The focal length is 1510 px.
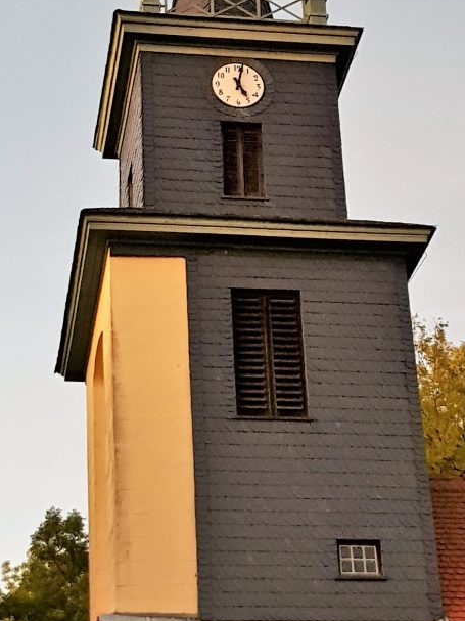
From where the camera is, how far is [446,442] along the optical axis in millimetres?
29515

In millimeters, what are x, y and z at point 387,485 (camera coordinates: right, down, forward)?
(2034, 2284, 19950)

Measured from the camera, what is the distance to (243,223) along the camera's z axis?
20763mm

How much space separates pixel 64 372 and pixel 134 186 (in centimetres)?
371

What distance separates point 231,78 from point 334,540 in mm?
7234

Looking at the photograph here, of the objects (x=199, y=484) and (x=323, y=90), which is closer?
(x=199, y=484)

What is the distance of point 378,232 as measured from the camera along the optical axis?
2115cm

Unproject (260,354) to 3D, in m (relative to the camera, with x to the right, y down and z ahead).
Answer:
(0.37, 0.59, 20.54)

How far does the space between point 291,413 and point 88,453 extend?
15.6 feet

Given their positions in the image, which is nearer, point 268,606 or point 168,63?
point 268,606

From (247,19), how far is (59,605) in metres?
12.1

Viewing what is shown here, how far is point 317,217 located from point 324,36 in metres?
3.07

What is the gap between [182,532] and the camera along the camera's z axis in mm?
19060

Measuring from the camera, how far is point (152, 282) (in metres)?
20.5

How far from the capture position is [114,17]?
2259 centimetres

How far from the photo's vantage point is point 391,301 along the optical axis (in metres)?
21.1

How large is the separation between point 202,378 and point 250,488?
5.29 feet

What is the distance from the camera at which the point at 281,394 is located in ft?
66.6

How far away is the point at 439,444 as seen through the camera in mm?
29517

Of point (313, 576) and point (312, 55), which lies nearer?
point (313, 576)

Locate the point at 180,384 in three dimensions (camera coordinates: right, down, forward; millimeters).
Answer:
(-685, 965, 19935)
